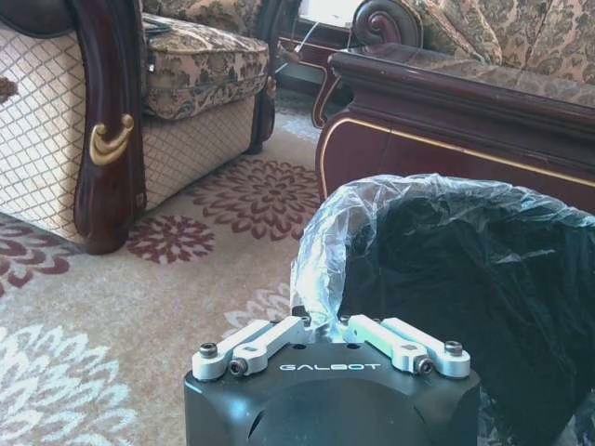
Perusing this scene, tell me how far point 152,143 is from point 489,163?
2.326 feet

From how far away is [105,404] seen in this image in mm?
546

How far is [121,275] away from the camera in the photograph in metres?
0.784

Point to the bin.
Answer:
[464,279]

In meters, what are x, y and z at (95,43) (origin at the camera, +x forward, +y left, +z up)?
(0.619, 0.347, 0.315)

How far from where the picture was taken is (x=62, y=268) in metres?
0.768

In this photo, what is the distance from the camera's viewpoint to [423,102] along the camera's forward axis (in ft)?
1.856

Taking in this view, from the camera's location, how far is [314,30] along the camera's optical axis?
68.24 inches

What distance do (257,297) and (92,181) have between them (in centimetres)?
40.5

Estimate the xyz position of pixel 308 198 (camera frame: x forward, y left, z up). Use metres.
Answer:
(1.252, -0.032, 0.101)

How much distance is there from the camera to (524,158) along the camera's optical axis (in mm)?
566

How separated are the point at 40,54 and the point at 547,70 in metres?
2.166

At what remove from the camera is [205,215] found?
3.431ft

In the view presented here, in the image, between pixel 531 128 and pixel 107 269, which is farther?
pixel 107 269

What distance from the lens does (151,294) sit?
2.475ft

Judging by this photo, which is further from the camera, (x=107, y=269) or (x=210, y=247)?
(x=210, y=247)

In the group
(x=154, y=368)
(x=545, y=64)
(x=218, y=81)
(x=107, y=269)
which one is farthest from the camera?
(x=545, y=64)

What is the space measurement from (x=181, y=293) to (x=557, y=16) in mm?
2242
